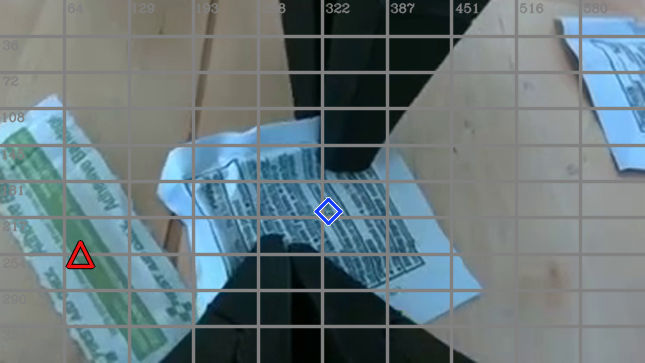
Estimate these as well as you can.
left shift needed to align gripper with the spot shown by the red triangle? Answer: yes
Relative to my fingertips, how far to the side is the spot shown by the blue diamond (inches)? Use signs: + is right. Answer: +0.3
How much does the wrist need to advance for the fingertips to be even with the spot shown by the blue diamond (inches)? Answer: 0.5
